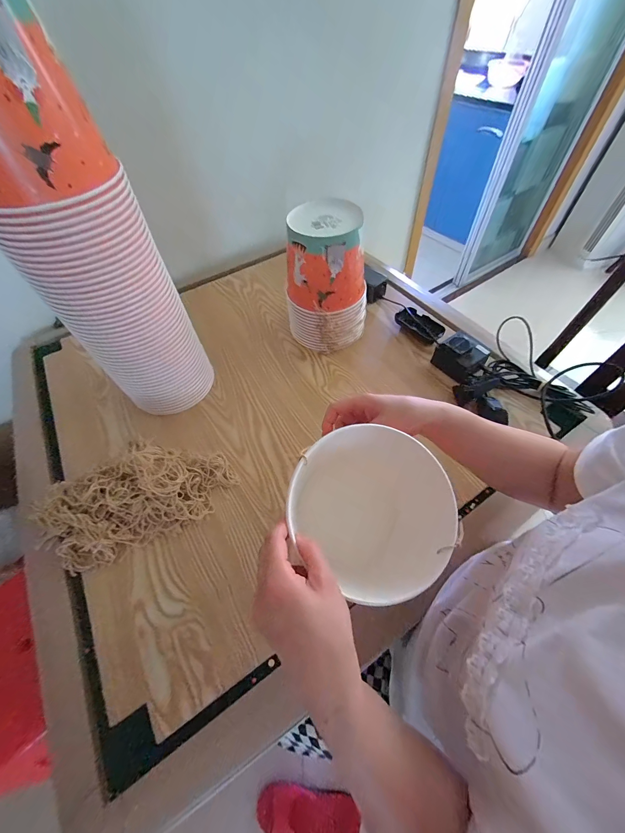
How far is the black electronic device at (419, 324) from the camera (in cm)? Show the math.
Edges: (395, 314), (438, 342)
True span ≈ 10.9 cm
Apparent span = √((438 - 395)² + (342 - 314)²) = 51 px
Focal length ≈ 300 px
Depth = focal length × true span / apparent span = 300 × 10.9 / 51 = 64.1 cm
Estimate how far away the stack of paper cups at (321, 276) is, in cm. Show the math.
Edges: (326, 199), (326, 352)
True span ≈ 29.7 cm
Apparent span = 352 - 199 = 153 px
Depth = focal length × true span / apparent span = 300 × 29.7 / 153 = 58.2 cm
